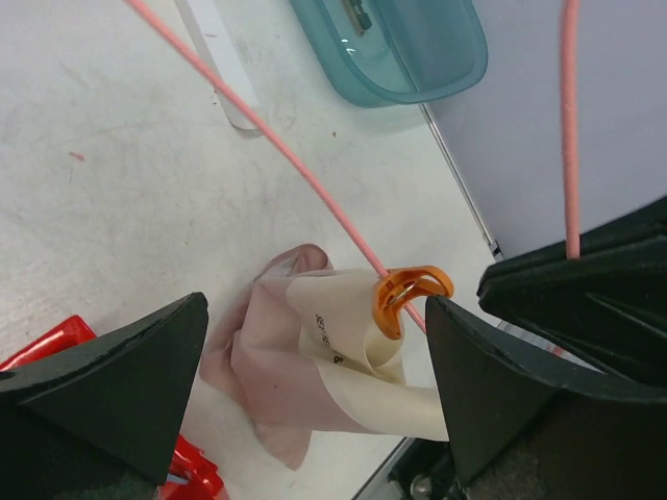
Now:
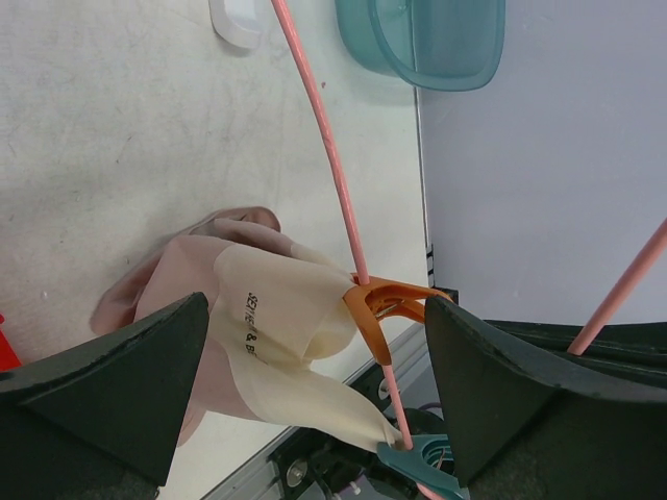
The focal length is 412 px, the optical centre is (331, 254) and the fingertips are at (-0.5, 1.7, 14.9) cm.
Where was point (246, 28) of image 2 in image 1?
[254, 114]
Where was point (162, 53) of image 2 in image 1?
[198, 155]
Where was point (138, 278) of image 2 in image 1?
[226, 329]
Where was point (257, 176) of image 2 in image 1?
[300, 224]
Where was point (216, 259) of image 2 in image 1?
[286, 296]
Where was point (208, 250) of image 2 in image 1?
[280, 290]
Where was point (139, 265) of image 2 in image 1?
[223, 318]
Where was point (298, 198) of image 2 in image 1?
[342, 233]
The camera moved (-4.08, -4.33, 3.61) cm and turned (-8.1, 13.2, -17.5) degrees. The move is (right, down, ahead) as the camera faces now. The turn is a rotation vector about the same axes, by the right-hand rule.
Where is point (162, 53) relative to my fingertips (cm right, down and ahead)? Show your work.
Same point in image 1: (198, 155)
Lens distortion: small, but the parallax is too slight for a reliable depth
Depth ~ 29.0 cm
Right of the camera ~ -12.1 cm
Down from the camera ~ -14.4 cm
Offset = (right, down, depth) - fingertips = (-12.1, -14.4, 29.0) - (-0.5, 1.7, 14.9) = (-11.6, -16.1, 14.1) cm
Between the fingers? no
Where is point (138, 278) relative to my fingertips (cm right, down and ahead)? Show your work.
Same point in image 1: (226, 329)
Lens distortion: small
With the camera's turn undone = (226, 329) rotated by (8.1, -13.2, 17.5) degrees = (109, 222)
Disparity in y = 222 - 278 = -56 px
Pixels from centre = 222 - 254 = -32 px
Depth = (focal length * move down - pixels from centre * move ahead) / disparity = (412 * (-4.33) - (-32) * 3.61) / (-56) = (-1783.96 - (-115.52)) / (-56) = -1668.44 / (-56) = 29.8 cm
Right of the camera = (x - centre x) * depth / focal length = (138 - 331) * 29.8 / 412 = -14.0 cm
Down from the camera = (y - centre y) * depth / focal length = (278 - 254) * 29.8 / 412 = 1.7 cm
Offset = (right, down, depth) - fingertips = (-14.0, 1.7, 29.8) - (-0.5, 1.7, 14.9) = (-13.5, 0.0, 14.9) cm
Between the fingers? no
